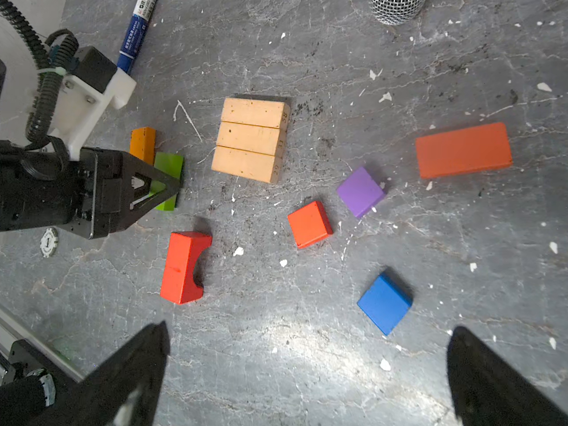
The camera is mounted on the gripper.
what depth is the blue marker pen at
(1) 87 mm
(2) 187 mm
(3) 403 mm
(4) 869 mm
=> (3)
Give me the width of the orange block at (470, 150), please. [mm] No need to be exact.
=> 30 mm.
